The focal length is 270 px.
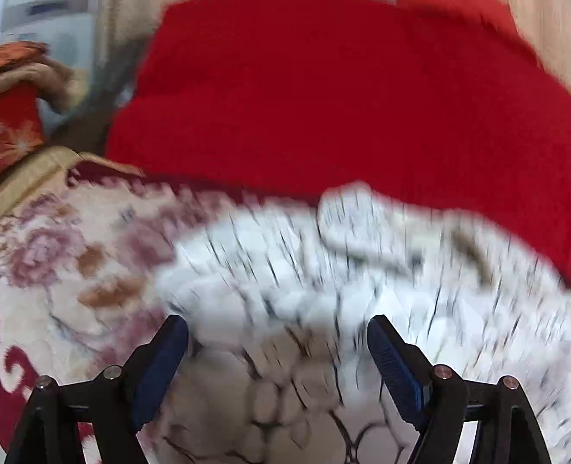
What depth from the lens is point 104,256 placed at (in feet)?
0.86

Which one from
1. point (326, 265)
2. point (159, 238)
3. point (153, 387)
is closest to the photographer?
point (153, 387)

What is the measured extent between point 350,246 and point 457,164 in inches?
13.49

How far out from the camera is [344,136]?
0.44 meters

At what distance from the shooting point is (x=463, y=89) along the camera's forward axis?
400 millimetres

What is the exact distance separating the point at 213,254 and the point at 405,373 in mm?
177

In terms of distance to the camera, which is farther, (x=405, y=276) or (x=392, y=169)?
(x=392, y=169)

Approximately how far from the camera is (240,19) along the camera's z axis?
1.557 feet

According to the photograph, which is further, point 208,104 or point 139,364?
point 208,104

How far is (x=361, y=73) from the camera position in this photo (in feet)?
1.44

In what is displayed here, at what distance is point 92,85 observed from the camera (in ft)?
1.76

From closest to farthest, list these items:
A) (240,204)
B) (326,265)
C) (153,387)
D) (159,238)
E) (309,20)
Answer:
1. (153,387)
2. (326,265)
3. (159,238)
4. (240,204)
5. (309,20)

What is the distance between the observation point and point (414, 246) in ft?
0.99

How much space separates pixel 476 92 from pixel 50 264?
30.78 inches

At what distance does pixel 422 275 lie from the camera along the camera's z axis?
26.0 cm

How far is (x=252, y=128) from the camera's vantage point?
0.46 m

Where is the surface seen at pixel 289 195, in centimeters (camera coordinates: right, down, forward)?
(0.7, -5.8, 42.4)

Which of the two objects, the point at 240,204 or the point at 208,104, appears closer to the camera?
the point at 240,204

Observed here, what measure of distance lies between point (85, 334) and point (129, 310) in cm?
5.1

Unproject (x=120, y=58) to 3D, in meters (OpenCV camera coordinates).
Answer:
(-0.559, -0.614, 0.644)

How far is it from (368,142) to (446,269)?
10.32 inches

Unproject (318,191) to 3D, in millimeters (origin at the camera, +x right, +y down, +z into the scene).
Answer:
(55, -67, 440)

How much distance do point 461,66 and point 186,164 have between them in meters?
0.61
